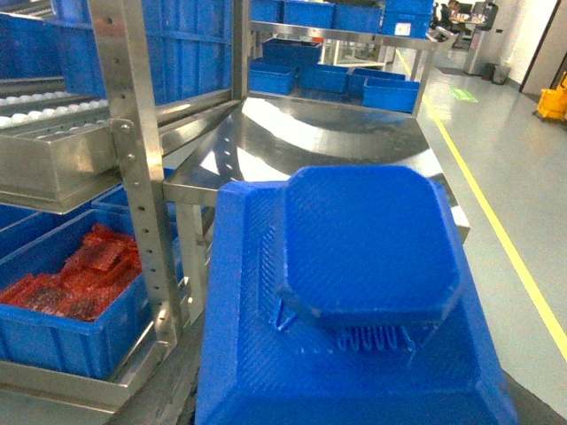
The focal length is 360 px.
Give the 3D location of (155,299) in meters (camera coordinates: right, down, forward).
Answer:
(-0.299, 0.171, 0.776)

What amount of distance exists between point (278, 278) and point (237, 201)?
20 mm

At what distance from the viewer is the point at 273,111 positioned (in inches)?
42.46

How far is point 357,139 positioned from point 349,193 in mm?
910

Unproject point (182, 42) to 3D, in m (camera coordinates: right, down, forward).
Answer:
(-0.275, -0.443, 0.881)

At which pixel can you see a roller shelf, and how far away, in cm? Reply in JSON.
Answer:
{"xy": [52, 115], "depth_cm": 73.3}

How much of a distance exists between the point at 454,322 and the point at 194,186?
62.8 centimetres

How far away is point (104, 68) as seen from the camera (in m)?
0.509

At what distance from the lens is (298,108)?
1125 mm

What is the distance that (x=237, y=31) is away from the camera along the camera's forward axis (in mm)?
1053

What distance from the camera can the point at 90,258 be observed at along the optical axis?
40.46 inches

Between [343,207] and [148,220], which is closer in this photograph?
[343,207]

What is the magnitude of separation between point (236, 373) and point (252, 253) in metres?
0.020

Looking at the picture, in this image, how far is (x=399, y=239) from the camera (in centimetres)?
6.1

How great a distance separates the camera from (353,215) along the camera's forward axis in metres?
0.062

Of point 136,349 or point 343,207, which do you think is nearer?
point 343,207

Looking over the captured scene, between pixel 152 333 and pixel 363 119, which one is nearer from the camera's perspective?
pixel 152 333

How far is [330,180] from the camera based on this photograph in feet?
0.209
